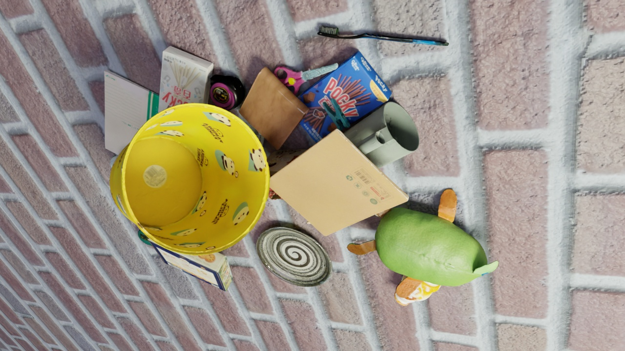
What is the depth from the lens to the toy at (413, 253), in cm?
78.6
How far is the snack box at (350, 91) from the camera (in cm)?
71.4
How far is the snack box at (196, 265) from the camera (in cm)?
106.3
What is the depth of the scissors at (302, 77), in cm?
70.3
